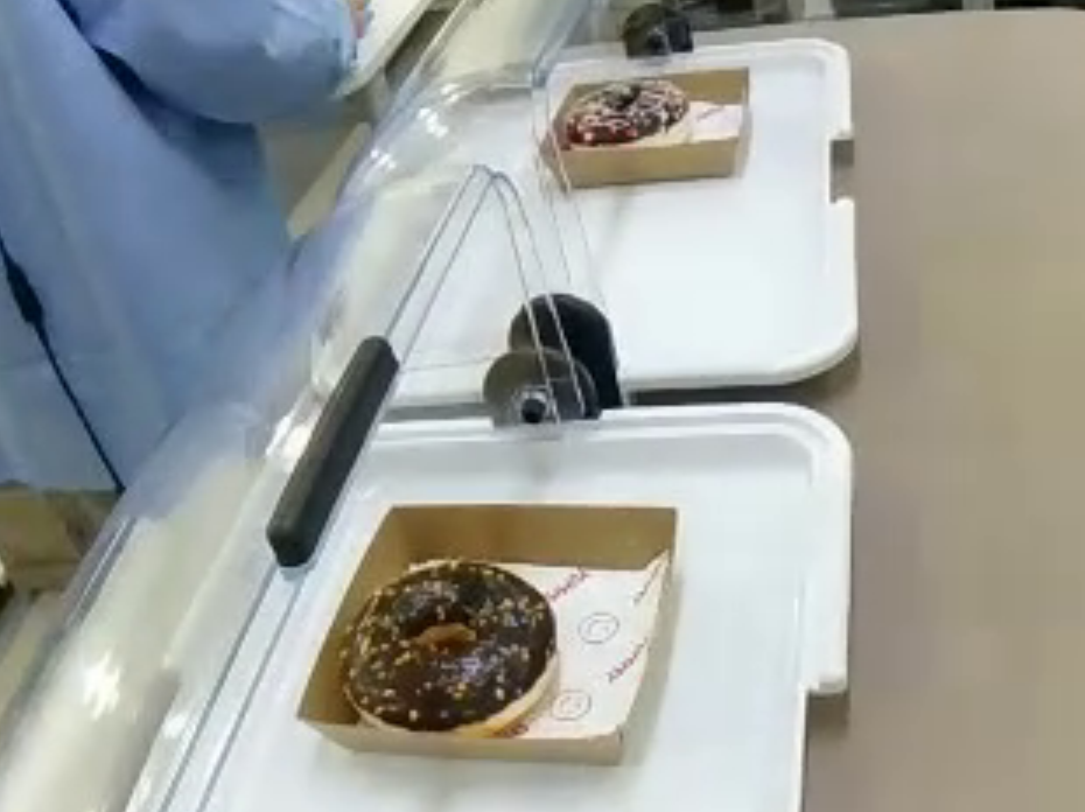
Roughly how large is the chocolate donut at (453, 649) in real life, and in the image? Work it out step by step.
Actual size ≈ 8.8 cm
Edge pixels: (348, 647), (554, 647)
Apparent size = 554 - 348 = 206 px
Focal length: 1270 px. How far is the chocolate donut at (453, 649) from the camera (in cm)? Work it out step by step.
Distance from the camera = focal length * actual size / apparent size = 1270 * 8.8 / 206 = 54.3 cm
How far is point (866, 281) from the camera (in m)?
0.75
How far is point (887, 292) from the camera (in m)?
0.73
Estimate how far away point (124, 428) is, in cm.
85.9
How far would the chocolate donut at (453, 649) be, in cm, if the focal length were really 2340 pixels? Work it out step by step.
Distance from the camera = focal length * actual size / apparent size = 2340 * 8.8 / 206 = 100.0 cm
